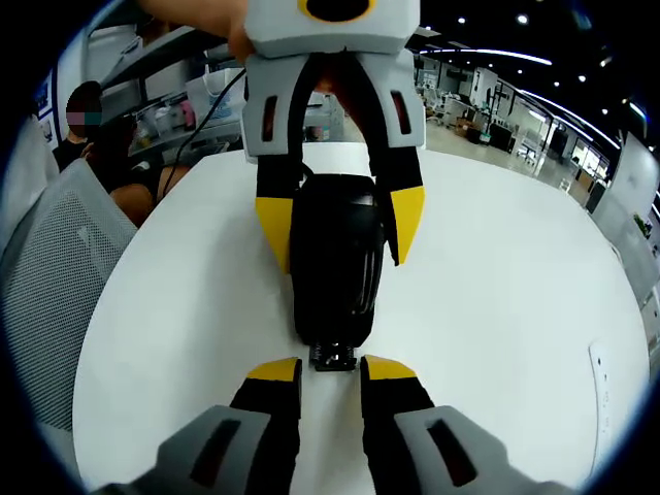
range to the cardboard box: 338.7 cm
